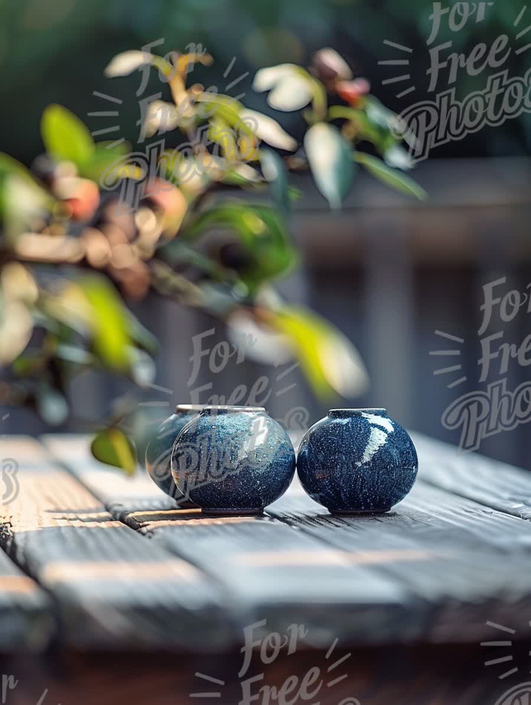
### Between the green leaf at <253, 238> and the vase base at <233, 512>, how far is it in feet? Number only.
0.9

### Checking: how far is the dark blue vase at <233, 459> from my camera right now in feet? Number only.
3.9

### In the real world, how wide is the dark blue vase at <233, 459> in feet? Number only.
0.3

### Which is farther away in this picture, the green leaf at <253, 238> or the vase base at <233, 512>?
vase base

